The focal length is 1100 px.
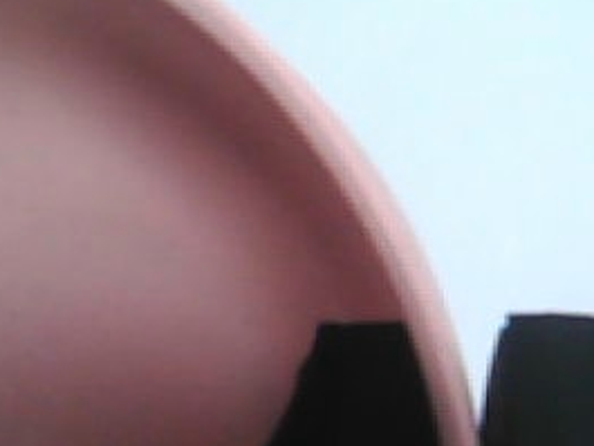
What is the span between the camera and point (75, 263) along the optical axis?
0.560ft

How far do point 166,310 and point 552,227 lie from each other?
0.998 feet

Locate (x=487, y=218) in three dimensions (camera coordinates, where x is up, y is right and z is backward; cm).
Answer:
(0.1, 7.7, -44.3)

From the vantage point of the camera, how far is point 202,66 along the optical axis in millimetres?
152

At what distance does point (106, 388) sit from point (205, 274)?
0.02 meters

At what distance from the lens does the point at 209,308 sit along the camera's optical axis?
166 mm

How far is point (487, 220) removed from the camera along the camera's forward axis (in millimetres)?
442

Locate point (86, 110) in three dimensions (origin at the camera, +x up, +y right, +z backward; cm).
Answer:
(1.6, -3.0, -16.3)

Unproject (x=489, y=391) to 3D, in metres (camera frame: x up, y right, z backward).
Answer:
(-0.015, 0.018, -0.102)

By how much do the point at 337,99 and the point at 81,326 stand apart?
31.6cm

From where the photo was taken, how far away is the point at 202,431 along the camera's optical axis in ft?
0.55

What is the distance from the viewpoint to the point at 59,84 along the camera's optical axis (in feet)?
0.53

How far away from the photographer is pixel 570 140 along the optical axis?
0.48 m

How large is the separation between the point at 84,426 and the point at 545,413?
0.311 feet

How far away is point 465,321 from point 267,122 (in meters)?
0.27

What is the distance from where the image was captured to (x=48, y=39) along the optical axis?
0.15 metres

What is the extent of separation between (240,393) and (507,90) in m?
0.36

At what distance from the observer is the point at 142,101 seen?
160mm
